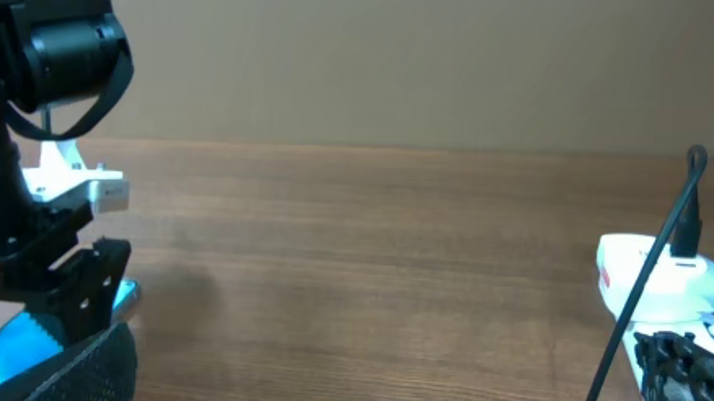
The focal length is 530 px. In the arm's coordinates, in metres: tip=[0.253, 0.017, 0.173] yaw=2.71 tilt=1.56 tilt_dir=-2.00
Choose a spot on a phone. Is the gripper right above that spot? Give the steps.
Phone: pixel (22, 344)
Spot straight below the gripper: below the image
Error right in the image ≈ -0.242 m
Error up in the image ≈ 0.185 m
Image right, in the arm's axes = (cos(yaw), sin(yaw)) = (cos(2.71), sin(2.71)) = (-0.908, 0.418)
Image up, in the arm's axes = (-sin(yaw), cos(yaw)) = (-0.418, -0.908)
Move = error right × image right + error up × image up = -0.242 × (-0.908, 0.418) + 0.185 × (-0.418, -0.908) = (0.142, -0.269) m
New position = tip + move = (0.253, 0.017) + (0.142, -0.269) = (0.395, -0.252) m
Length of the move = √(0.142² + (-0.269)²) = 0.304 m
Lined up (within 0.02 m)? 0.304 ≥ 0.02, so no
